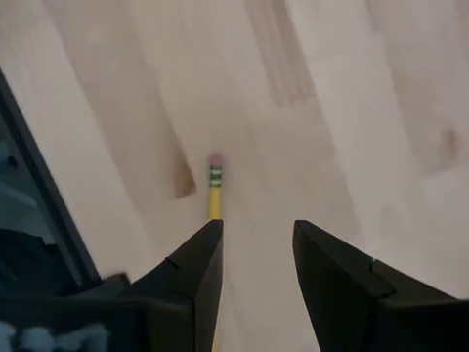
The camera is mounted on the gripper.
> Estimate the left/right move needed to align the gripper with the yellow pencil located at 214,192. In inches, please. Use a full sentence.
In the left-right direction, the yellow pencil located at 214,192 is displaced from the claw by 0.7 inches left.
> Distance from the jaw tips to the yellow pencil located at 214,192 along the approach axis? In inches, please. Use a full sentence.
The gripper's remaining advance to be level with the yellow pencil located at 214,192 is 3.9 inches.
